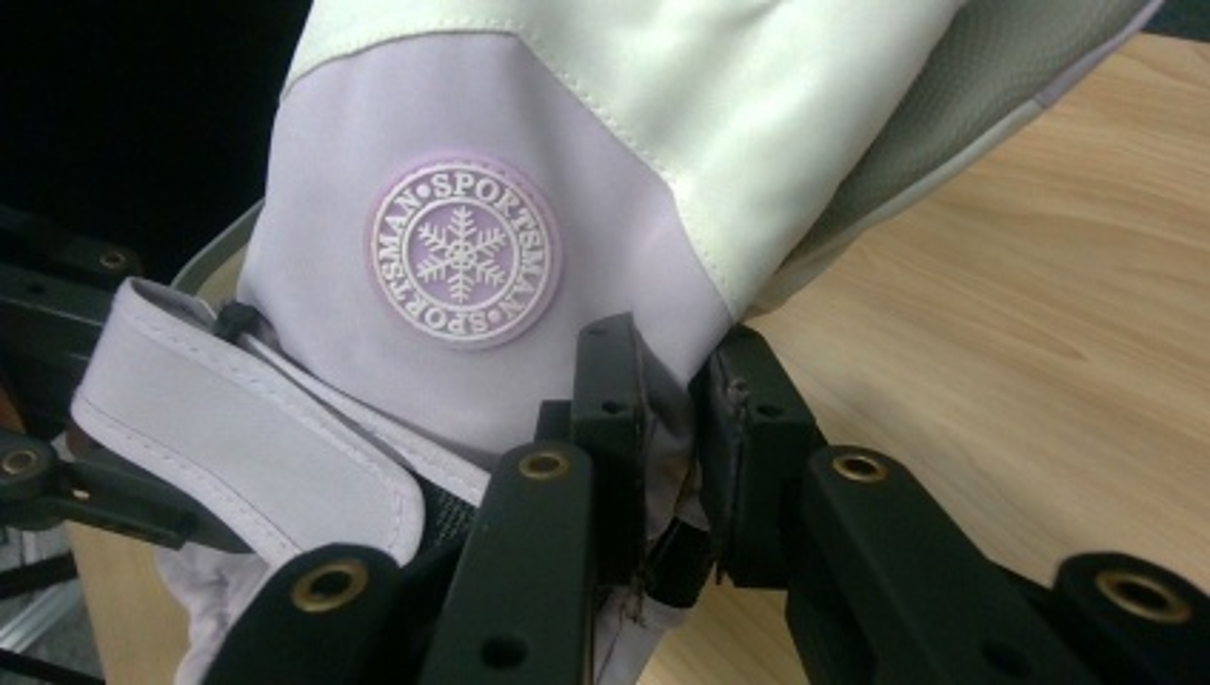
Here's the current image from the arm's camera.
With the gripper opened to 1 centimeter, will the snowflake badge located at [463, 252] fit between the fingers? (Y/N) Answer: N
